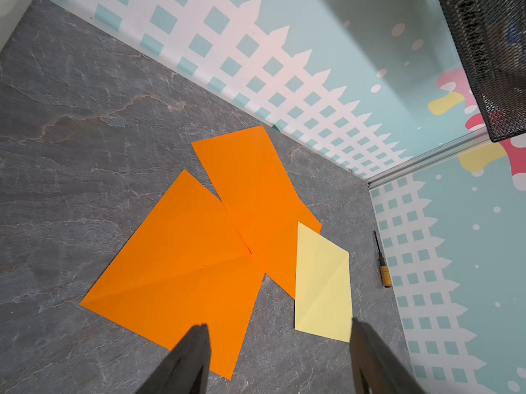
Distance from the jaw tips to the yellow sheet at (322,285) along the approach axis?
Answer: Roughly 312 mm.
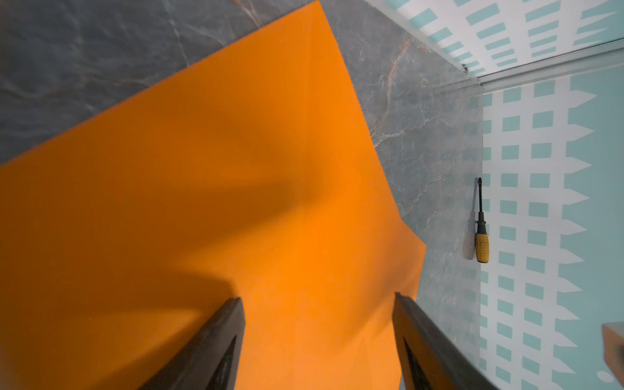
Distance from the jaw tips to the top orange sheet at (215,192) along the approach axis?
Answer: Roughly 17 mm.
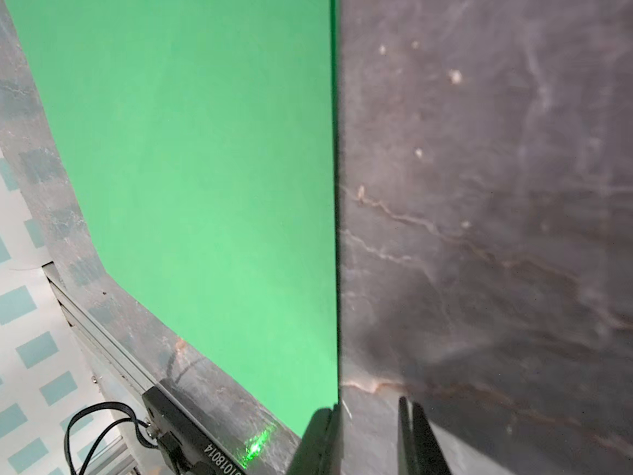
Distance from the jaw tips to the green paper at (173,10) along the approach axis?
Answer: Roughly 49 mm.
